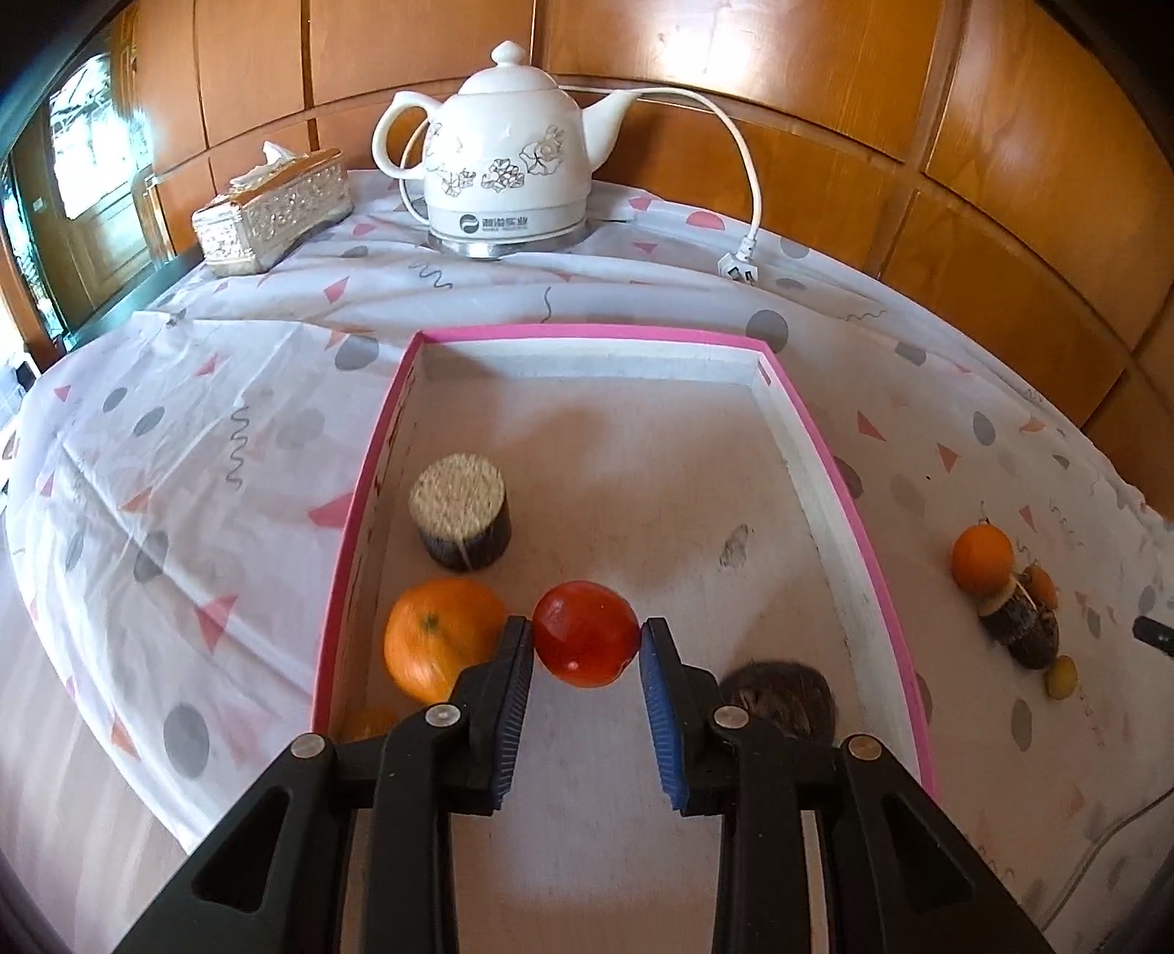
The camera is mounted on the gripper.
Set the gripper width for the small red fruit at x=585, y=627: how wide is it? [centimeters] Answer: 2.9 cm
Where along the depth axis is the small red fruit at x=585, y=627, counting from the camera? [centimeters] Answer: The camera is 11.0 cm from the small red fruit at x=585, y=627.
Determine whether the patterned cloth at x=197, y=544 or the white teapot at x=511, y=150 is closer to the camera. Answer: The patterned cloth sits closer.
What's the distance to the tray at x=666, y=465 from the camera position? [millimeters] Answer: About 200 mm.
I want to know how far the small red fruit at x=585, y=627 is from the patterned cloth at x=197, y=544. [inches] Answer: Around 7.6 in.
